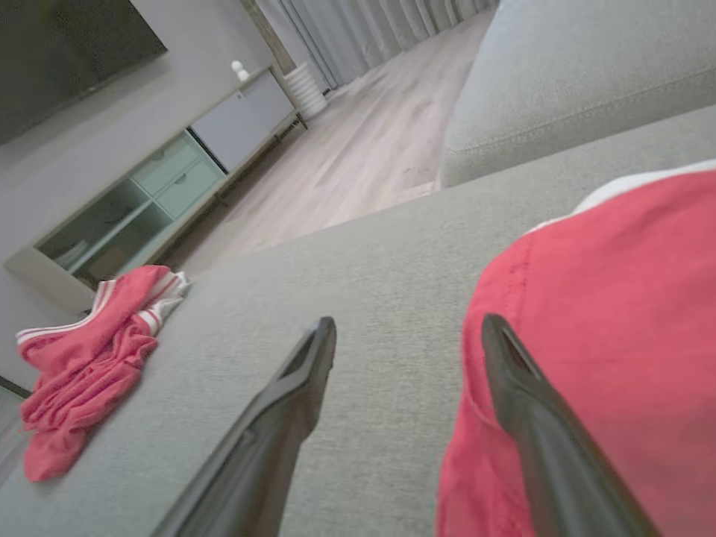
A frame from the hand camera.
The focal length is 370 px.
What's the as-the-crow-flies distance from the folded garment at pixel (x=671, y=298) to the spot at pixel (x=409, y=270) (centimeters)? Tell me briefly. Looks like 15.7 centimeters.
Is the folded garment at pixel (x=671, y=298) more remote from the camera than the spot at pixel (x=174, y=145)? No
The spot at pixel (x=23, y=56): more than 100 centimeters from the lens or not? Yes
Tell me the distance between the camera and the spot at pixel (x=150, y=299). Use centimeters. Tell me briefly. Roughly 45.1 centimeters.
